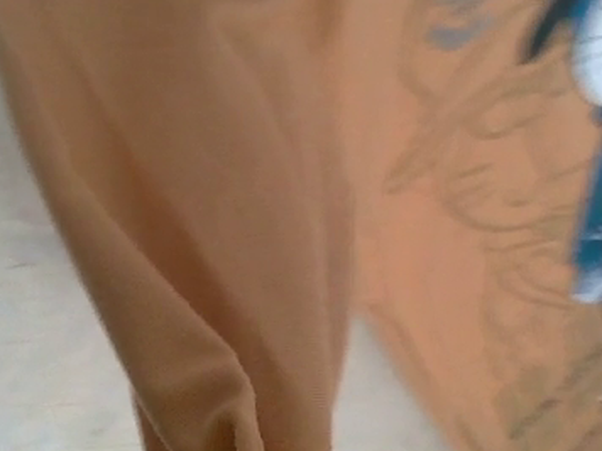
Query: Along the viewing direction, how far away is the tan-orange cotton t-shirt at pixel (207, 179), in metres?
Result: About 0.165 metres.
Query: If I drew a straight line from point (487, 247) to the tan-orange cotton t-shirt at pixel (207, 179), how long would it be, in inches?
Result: Estimated: 6.8 inches.
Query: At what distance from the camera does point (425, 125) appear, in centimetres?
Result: Its depth is about 24.5 centimetres.
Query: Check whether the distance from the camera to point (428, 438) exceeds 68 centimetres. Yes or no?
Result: No
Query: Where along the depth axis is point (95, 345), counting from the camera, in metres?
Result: Roughly 0.197 metres.
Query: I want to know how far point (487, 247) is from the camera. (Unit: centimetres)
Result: Around 30.0 centimetres.
